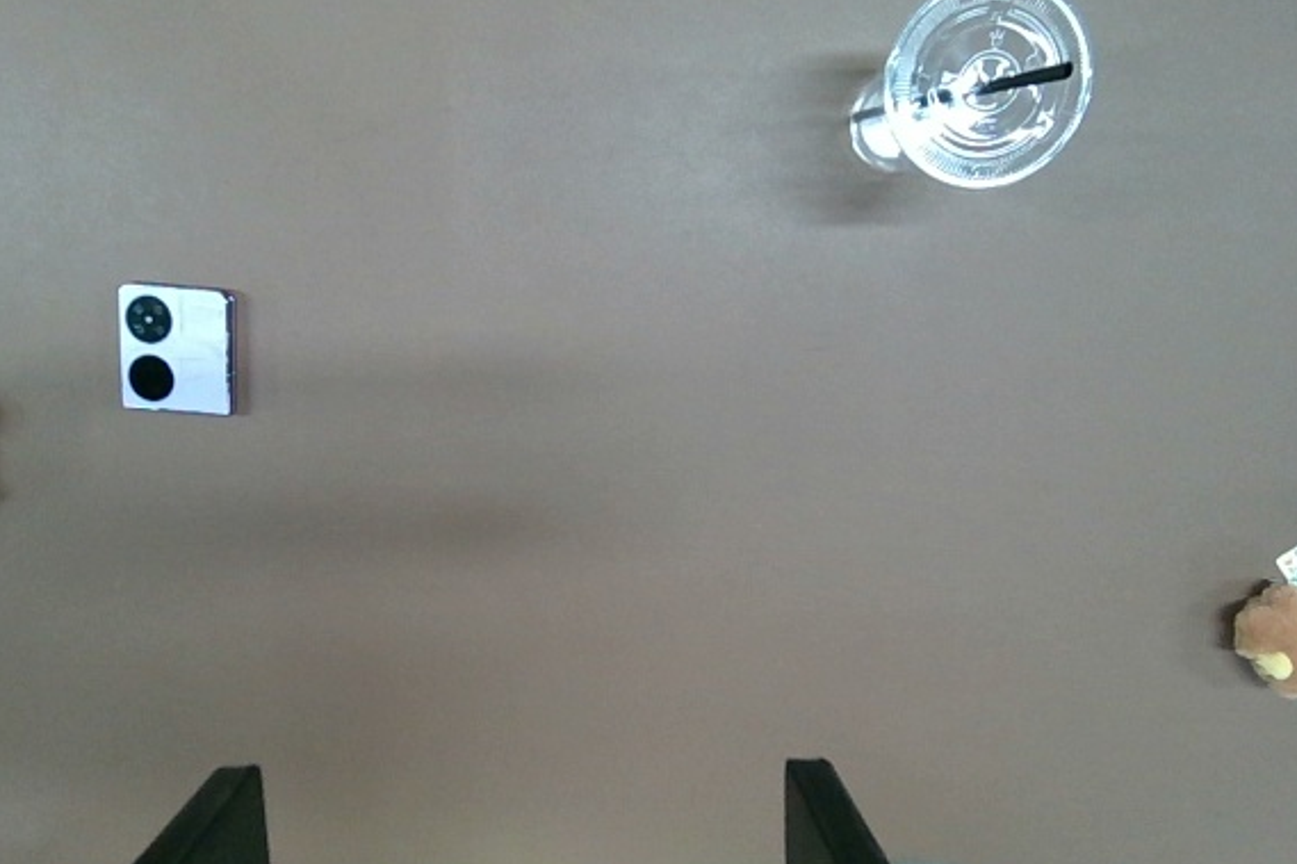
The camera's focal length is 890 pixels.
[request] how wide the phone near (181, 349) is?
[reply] 0.081m.
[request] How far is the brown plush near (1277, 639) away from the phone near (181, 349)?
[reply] 0.769m.
